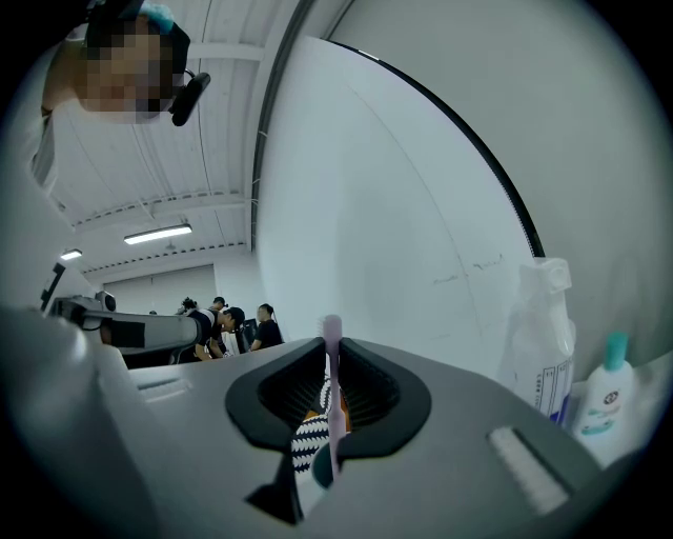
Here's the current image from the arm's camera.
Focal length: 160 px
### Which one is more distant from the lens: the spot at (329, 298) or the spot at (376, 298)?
The spot at (329, 298) lies farther out.

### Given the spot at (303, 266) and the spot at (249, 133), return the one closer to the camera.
The spot at (303, 266) is closer to the camera.

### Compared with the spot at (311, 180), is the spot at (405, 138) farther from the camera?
No.

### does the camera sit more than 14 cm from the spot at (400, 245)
Yes.

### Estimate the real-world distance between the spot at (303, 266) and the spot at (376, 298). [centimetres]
Estimated: 52 cm.

